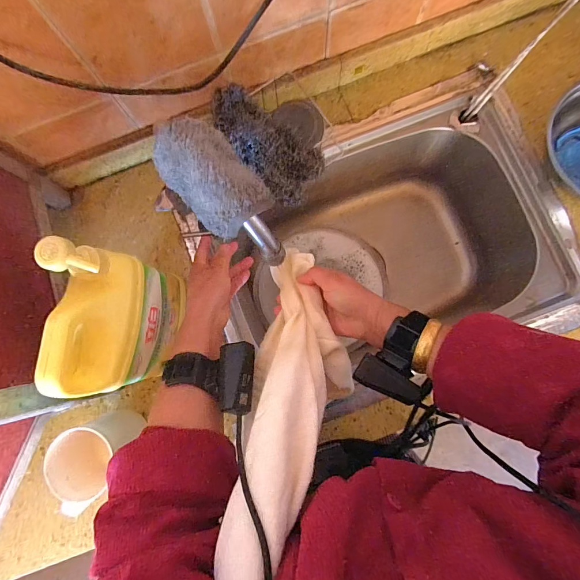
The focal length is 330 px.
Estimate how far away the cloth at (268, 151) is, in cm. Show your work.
Edges: (213, 95), (318, 176)
Real size ≈ 16.1 cm
Size in pixels = √((318 - 213)² + (176 - 95)²) = 133 px
Depth = focal length · real size / size in pixels = 330 · 16.1 / 133 = 39.9 cm
